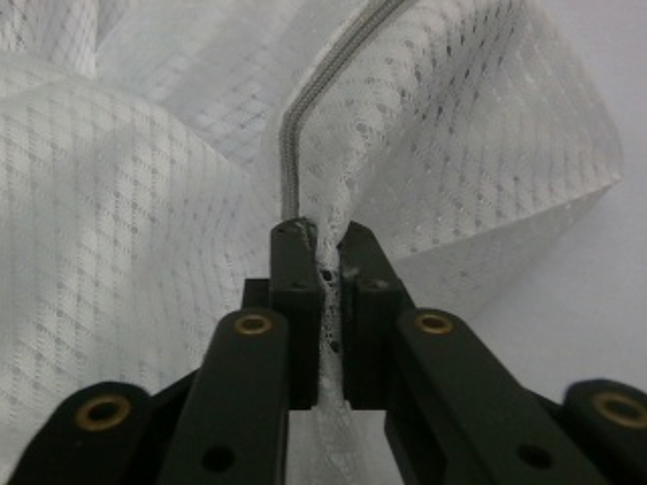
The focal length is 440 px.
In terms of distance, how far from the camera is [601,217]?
0.17 meters

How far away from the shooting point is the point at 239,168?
181 millimetres

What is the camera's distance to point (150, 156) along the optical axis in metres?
0.17

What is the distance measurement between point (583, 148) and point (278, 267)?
0.13 meters

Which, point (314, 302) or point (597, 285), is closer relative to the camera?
point (314, 302)

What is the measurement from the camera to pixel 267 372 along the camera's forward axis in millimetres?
60

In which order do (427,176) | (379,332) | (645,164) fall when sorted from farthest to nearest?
1. (645,164)
2. (427,176)
3. (379,332)

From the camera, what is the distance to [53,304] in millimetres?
154

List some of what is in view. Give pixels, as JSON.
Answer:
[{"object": "zipper", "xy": [340, 61]}]

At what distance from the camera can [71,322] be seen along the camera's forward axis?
0.15m

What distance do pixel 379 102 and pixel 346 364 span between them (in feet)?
0.20

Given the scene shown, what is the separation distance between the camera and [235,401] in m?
0.06

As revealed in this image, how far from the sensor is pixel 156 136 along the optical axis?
173 mm

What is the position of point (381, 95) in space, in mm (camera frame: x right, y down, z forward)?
(13, -34, 104)

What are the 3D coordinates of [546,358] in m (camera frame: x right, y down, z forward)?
(0.073, 0.038, 0.149)

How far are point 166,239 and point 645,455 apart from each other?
0.509 feet

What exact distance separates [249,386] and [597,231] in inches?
6.15

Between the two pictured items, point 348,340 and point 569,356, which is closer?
point 348,340
